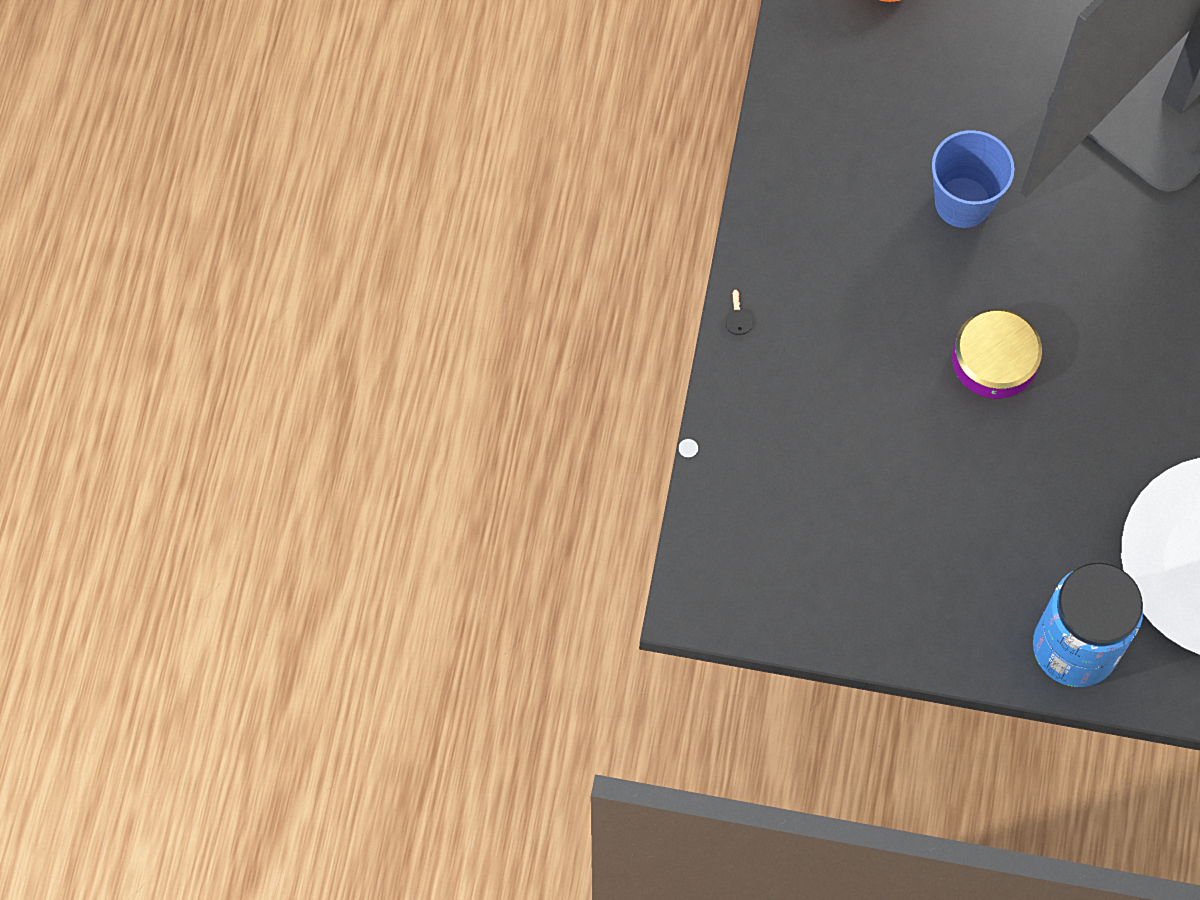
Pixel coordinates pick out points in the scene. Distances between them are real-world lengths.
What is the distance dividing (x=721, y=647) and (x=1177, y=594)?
1.447 feet

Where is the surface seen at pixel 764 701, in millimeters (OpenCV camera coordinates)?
(200, 305, 3280)

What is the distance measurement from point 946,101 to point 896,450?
390 mm

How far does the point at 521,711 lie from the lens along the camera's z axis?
10.746ft

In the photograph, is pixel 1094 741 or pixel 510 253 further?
pixel 510 253

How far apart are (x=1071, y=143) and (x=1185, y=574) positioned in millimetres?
428

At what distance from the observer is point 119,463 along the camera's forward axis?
338.9 centimetres

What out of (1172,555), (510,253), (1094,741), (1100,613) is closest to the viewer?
(1100,613)

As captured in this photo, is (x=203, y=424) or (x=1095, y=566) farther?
(x=203, y=424)

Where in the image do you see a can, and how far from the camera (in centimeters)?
(997, 353), 264.5 centimeters

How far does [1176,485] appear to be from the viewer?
2.617 meters

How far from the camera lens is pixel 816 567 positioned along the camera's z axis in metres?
2.604

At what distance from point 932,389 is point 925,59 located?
1.212ft

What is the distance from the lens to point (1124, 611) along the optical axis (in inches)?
96.04

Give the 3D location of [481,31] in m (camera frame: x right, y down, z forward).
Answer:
(-0.158, -0.559, 3.608)

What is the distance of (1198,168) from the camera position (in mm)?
2744

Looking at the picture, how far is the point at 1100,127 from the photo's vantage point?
2761mm

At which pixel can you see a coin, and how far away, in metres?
[688, 448], 2.645 metres

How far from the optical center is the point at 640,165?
3.537m
